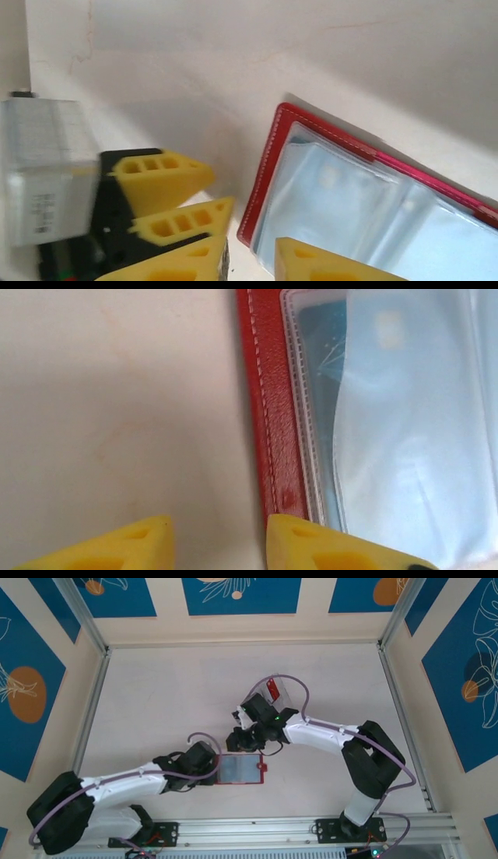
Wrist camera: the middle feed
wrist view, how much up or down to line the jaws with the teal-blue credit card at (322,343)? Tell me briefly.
Move 4.0 centimetres up.
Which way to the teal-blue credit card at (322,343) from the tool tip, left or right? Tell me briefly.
I'm going with right.
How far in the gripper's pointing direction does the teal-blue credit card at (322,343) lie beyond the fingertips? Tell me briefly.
It's 3.7 centimetres.
